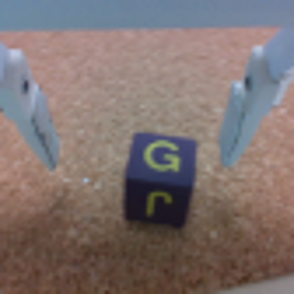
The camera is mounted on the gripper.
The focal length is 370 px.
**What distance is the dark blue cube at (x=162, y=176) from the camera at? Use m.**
0.181 metres.

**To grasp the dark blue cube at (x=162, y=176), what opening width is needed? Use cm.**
3.2 centimetres.

